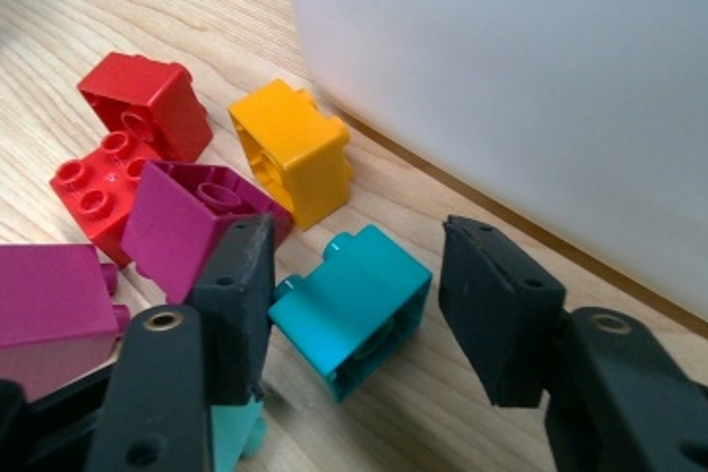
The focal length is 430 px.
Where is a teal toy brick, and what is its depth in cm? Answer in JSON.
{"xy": [347, 309], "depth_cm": 8.2}
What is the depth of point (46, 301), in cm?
10.8
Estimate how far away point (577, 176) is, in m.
0.093
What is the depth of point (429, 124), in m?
0.117
